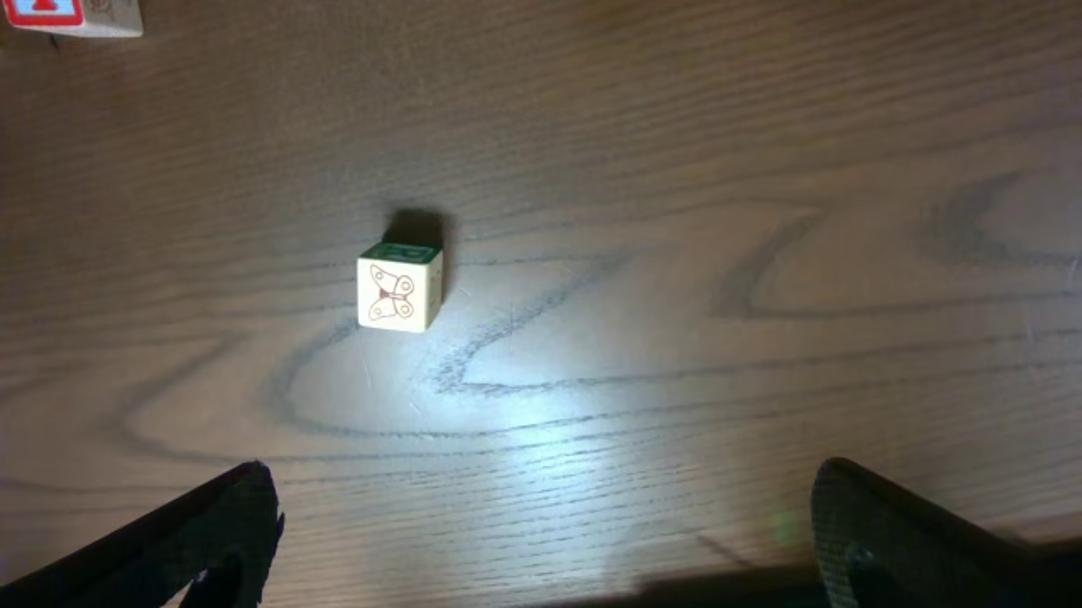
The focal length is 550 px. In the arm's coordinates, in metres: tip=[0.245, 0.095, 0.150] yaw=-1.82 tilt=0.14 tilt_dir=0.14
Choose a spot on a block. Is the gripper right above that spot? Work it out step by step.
Block: pixel (399, 269)
Spot straight below the gripper: (556, 271)
Offset right in the picture ≈ -0.064 m
Offset up in the picture ≈ 0.007 m
Picture right, in the arm's axes = (cos(yaw), sin(yaw)) = (cos(-1.82), sin(-1.82)) = (-0.247, -0.969)
Picture up, in the arm's axes = (-sin(yaw), cos(yaw)) = (0.969, -0.247)
Move = offset right × picture right + offset up × picture up = -0.064 × (-0.247, -0.969) + 0.007 × (0.969, -0.247) = (0.023, 0.060) m
New position = tip + move = (0.245, 0.095) + (0.023, 0.060) = (0.268, 0.155) m
Length of the move = √(0.023² + 0.060²) = 0.064 m
Lined up (within 0.02 m)? 0.064 ≥ 0.02, so no
